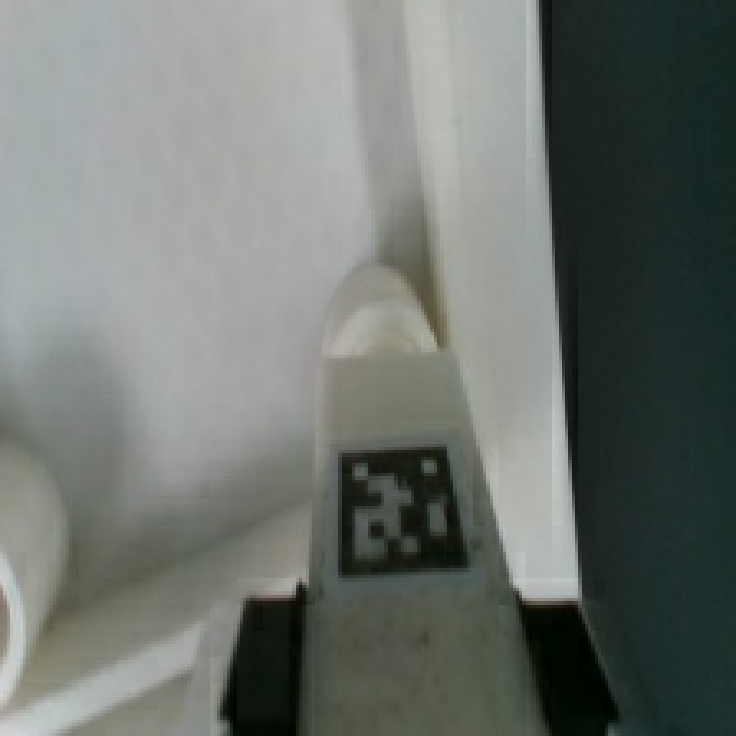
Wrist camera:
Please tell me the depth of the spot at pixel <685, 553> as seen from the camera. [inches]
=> about 6.9 inches
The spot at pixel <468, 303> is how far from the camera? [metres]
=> about 0.129 metres
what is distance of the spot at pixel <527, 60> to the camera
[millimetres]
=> about 119 millimetres
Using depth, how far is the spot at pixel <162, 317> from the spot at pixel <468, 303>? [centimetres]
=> about 8.6 centimetres
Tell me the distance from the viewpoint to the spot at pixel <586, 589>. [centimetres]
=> about 17.6 centimetres
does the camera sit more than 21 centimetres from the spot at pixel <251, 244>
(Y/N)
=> N
